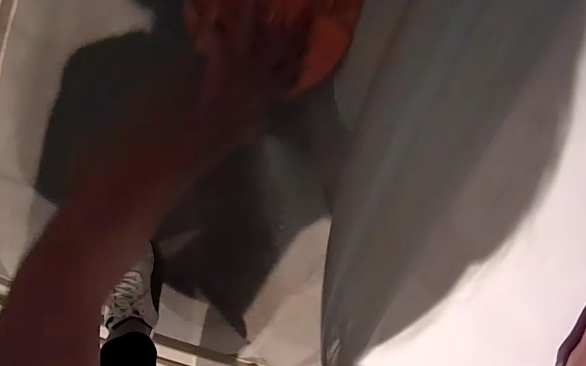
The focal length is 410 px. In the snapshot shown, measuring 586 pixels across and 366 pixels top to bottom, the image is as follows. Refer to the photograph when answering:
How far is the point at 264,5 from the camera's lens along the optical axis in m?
0.47

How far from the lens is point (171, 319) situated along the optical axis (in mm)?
716

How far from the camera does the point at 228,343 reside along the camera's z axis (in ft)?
2.61

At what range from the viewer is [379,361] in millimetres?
182
